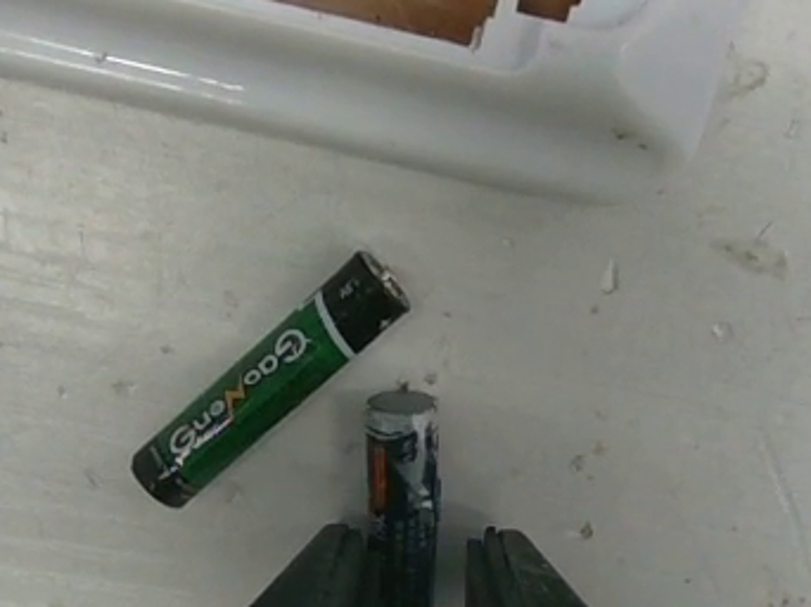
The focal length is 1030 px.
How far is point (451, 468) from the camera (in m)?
0.147
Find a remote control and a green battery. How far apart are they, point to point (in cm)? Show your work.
Remote control: pixel (155, 15), depth: about 10.8 cm
Green battery: pixel (273, 411), depth: about 13.6 cm
Difference in the image plane: about 4.2 cm
Depth difference = 13.6 - 10.8 = 2.8 cm
Straight-line distance = sqrt(difference in the image plane^2 + depth difference^2) = sqrt(4.2^2 + 2.8^2) = 5.0 cm
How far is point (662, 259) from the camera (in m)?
0.138
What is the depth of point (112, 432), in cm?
14.3
